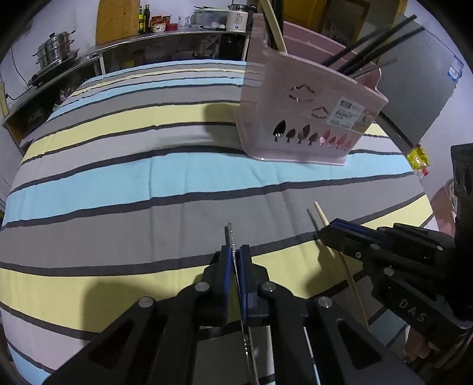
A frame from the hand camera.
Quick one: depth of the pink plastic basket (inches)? Estimated at 5.3 inches.
